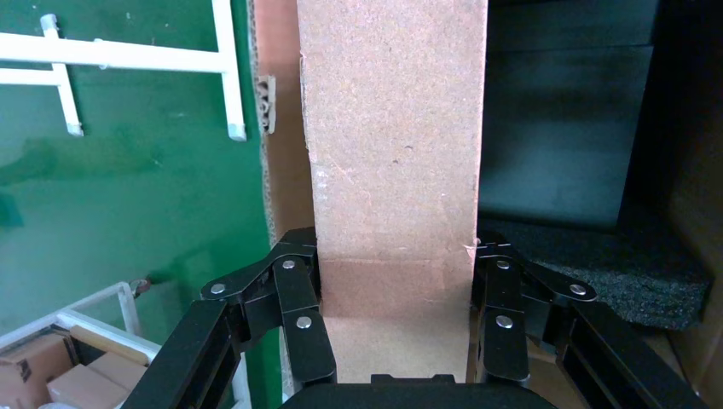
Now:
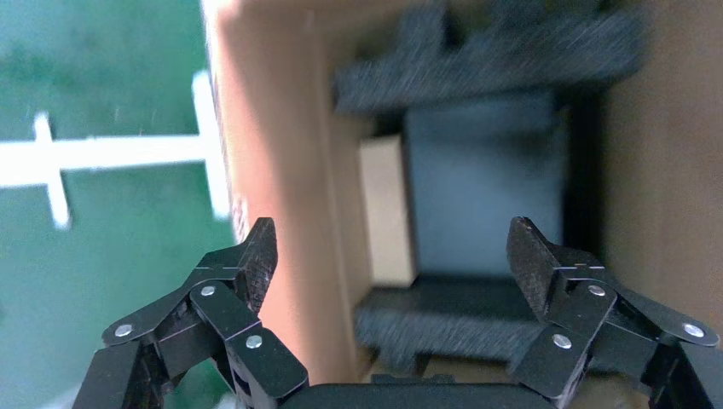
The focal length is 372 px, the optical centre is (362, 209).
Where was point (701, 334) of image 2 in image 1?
on the gripper
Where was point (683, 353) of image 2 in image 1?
on the gripper
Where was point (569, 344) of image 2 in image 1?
on the gripper
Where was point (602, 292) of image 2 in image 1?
on the gripper
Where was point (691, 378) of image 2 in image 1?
on the gripper
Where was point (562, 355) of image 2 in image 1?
on the gripper
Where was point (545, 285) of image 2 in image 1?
on the gripper
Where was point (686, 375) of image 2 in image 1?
on the gripper
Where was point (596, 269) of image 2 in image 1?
on the gripper
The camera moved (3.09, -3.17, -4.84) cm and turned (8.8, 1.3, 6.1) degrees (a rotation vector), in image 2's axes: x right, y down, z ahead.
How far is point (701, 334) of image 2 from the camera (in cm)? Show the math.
Same point in image 1: it moves with the camera, so can't triangulate
Depth by eye: about 9.0 cm
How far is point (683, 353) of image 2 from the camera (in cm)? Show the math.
Same point in image 1: it moves with the camera, so can't triangulate
Depth by eye: about 8.5 cm
